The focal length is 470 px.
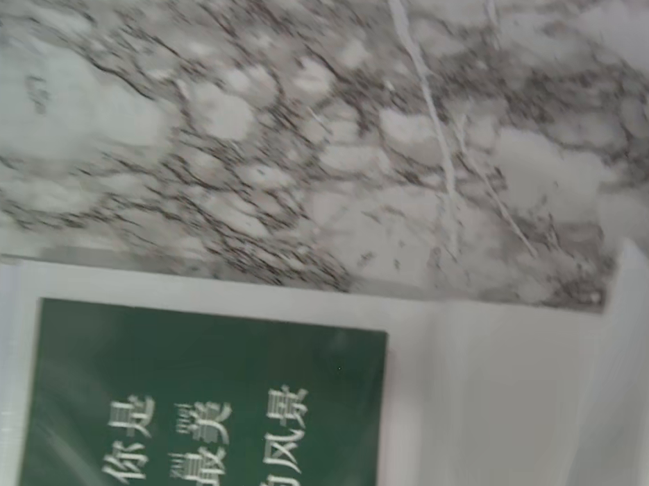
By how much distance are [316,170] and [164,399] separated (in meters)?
0.112

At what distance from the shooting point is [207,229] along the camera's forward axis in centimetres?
20.4

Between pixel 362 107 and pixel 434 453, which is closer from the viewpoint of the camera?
pixel 434 453

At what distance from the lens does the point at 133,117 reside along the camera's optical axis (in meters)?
0.210

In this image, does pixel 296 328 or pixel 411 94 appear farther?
pixel 411 94

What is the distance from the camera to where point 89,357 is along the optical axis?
0.179 meters

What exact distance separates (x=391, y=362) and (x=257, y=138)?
0.360 feet

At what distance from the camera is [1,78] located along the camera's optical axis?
0.679 ft

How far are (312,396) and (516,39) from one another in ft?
0.614

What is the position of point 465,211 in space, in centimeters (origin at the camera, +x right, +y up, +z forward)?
(6.5, 1.2, 21.7)

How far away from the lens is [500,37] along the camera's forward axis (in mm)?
236

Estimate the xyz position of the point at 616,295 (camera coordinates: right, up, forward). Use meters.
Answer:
(0.136, -0.024, 0.216)

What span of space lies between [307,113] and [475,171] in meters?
0.082

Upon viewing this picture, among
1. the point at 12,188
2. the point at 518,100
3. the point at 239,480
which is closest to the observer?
the point at 239,480

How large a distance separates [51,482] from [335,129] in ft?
0.585

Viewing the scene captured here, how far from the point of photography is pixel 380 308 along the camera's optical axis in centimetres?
19.6

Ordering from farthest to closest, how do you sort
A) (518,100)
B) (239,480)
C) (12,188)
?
(518,100) > (12,188) > (239,480)

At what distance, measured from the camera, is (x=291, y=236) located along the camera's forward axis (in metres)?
0.207

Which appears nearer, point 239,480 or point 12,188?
point 239,480

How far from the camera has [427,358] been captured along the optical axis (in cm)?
19.4

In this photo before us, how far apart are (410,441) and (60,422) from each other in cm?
13.8

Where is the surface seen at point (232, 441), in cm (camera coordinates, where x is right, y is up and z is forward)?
(-3.6, -7.5, 17.8)

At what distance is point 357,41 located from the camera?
0.228 m
